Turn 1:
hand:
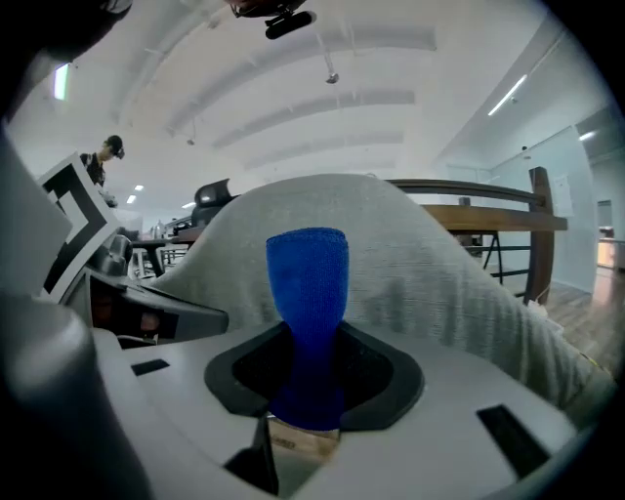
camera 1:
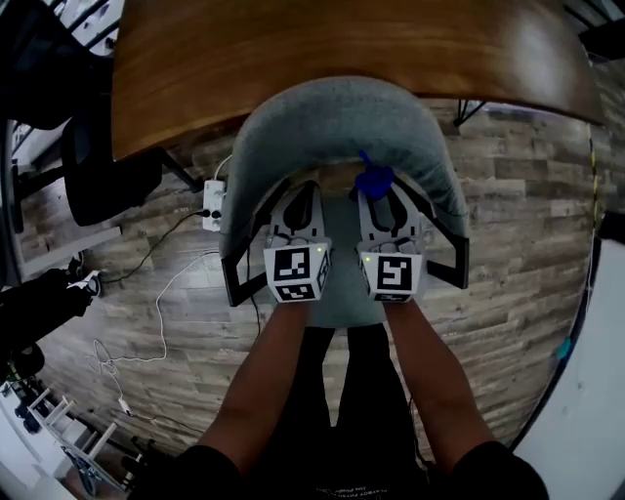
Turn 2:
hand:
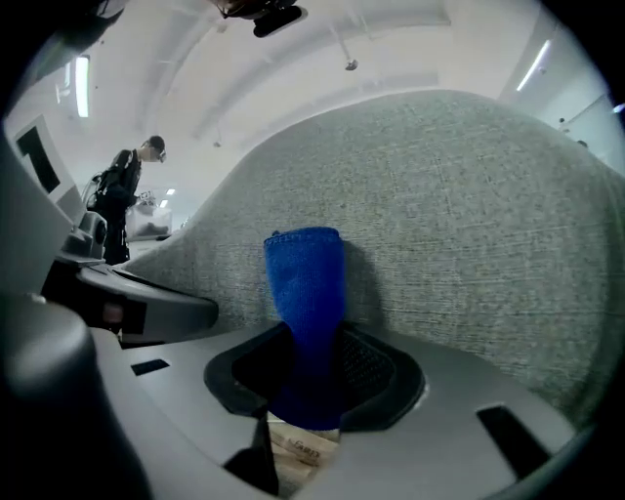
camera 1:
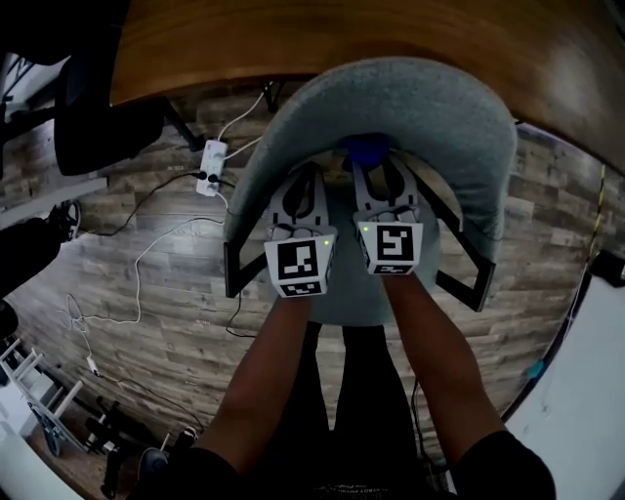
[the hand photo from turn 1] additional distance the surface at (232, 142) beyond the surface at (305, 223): 303 centimetres.
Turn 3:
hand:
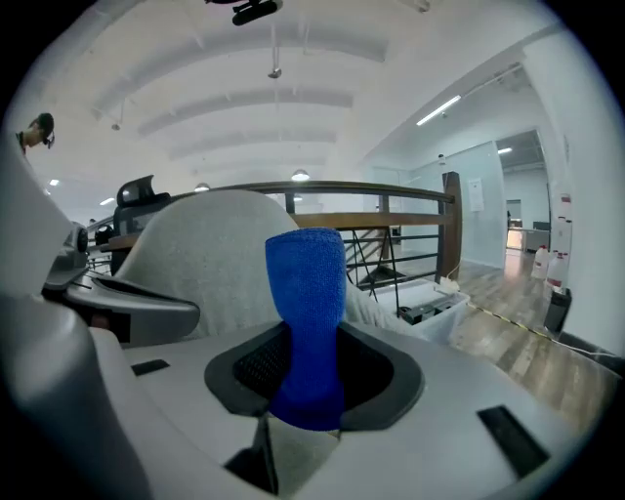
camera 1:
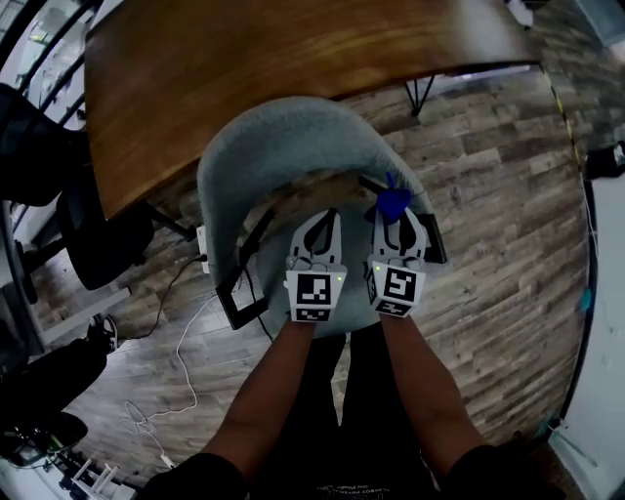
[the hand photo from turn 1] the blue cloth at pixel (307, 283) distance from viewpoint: 9 centimetres.
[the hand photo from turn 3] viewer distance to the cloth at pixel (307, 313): 9 centimetres.
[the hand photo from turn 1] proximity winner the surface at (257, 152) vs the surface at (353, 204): The surface at (353, 204).
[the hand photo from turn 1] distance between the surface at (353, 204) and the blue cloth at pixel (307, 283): 11 centimetres.
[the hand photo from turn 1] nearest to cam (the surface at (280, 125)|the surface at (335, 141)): The surface at (280, 125).
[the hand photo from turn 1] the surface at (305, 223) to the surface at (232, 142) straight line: 472 centimetres.
